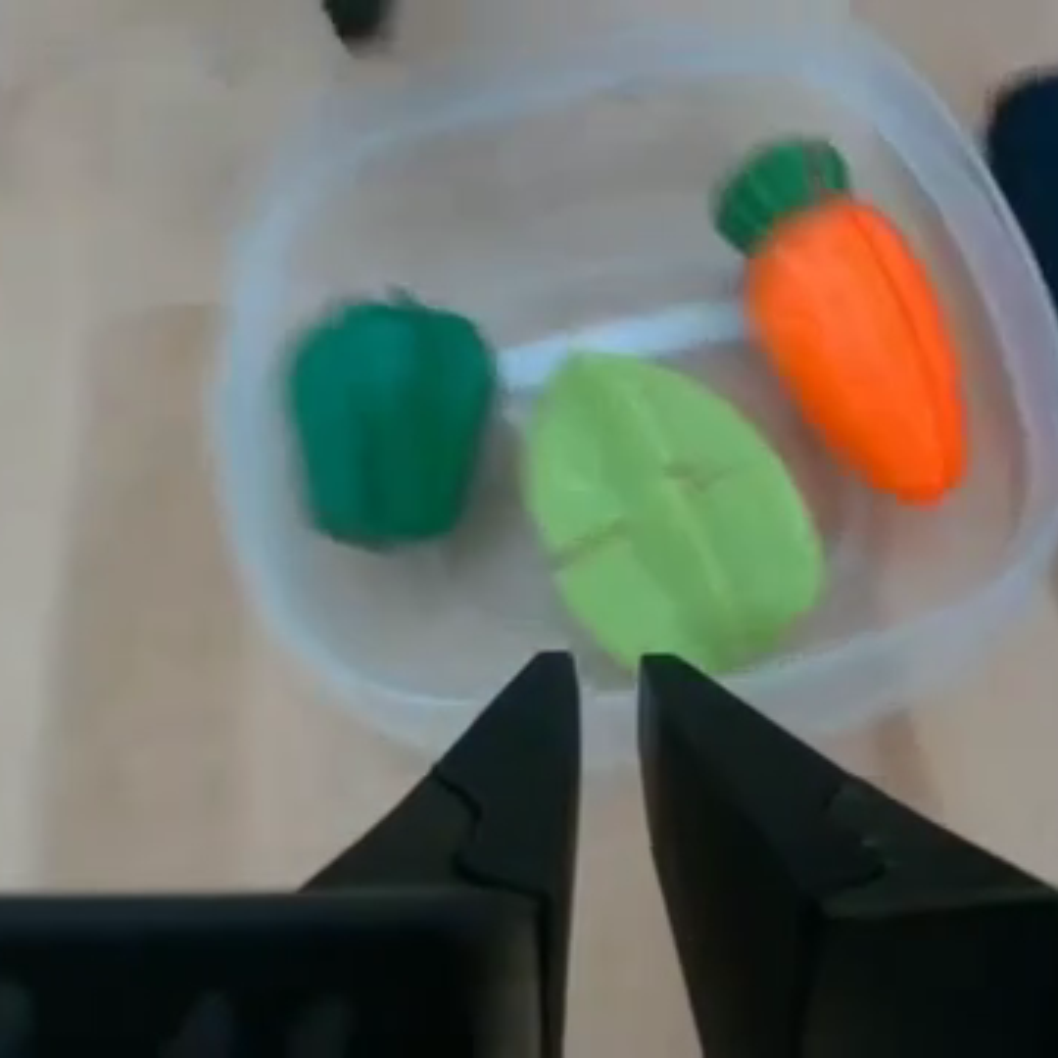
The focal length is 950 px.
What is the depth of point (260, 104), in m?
0.302
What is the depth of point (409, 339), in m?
0.199
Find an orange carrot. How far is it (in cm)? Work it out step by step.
Location: (856, 324)
Endpoints: (749, 162), (956, 487)
Apparent span = √((956 - 749)² + (487 - 162)²) = 385 px
Actual span ≈ 8.8 cm
Depth = focal length · actual span / apparent span = 950 · 8.8 / 385 = 21.7 cm
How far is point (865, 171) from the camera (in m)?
0.238
